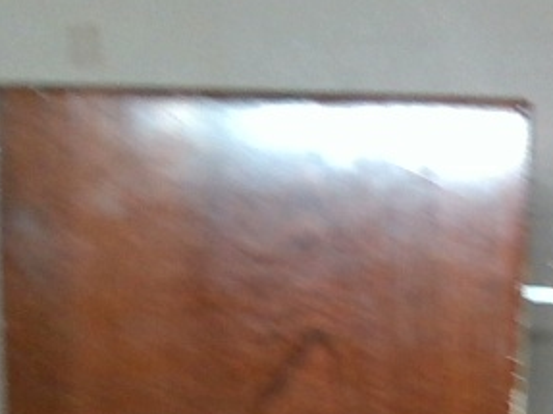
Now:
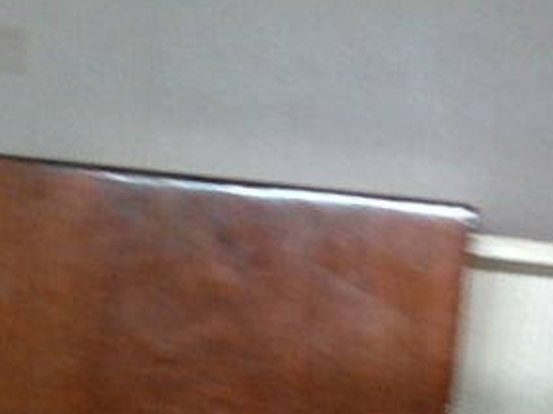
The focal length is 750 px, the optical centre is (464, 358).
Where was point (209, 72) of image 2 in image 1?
[265, 49]
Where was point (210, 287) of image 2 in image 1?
[299, 190]
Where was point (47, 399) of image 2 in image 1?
[158, 303]
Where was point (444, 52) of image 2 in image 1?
[477, 15]
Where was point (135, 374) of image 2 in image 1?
[236, 274]
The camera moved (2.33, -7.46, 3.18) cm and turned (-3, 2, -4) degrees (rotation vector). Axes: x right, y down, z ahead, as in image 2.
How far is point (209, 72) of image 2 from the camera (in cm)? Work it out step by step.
Same point in image 1: (265, 49)
Lens distortion: small
Corrected for the turn = (265, 49) rotated by (3, -2, 4) degrees = (256, -16)
Parallax in y = -16 − 72 = -88 px
Pixels from centre = -16 − 358 = -374 px
Depth = (focal length × move down − pixels from centre × move ahead) ÷ parallax = (750 × (-7.46) − (-374) × 3.18) ÷ (-88) = (-5595 − (-1189.32)) ÷ (-88) = -4405.68 ÷ (-88) = 50.1 cm
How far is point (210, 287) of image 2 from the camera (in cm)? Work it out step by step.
Same point in image 1: (299, 190)
Lens distortion: small
Corrected for the turn = (299, 190) rotated by (3, -2, 4) degrees = (283, 134)
Parallax in y = 134 − 287 = -153 px
Pixels from centre = 134 − 358 = -224 px
Depth = (focal length × move down − pixels from centre × move ahead) ÷ parallax = (750 × (-7.46) − (-224) × 3.18) ÷ (-153) = (-5595 − (-712.32)) ÷ (-153) = -4882.68 ÷ (-153) = 31.9 cm
